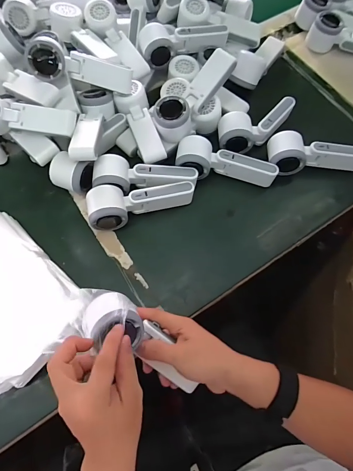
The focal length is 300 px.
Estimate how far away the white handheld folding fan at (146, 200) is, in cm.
47.9
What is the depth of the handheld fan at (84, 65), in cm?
48.9
